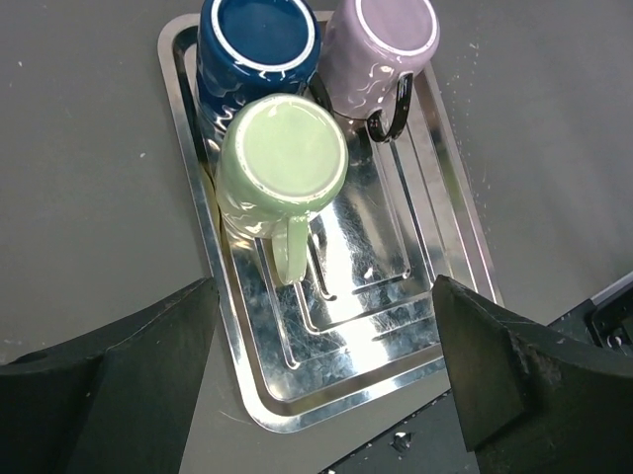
Which direction, right or left as seen by the camera, moves the dark blue mug at (x=258, y=44) horizontally farther from the lilac mug at (x=379, y=41)? left
Would pushing the lilac mug at (x=379, y=41) to the left, as seen from the camera, move it toward the dark blue mug at (x=258, y=44)? yes
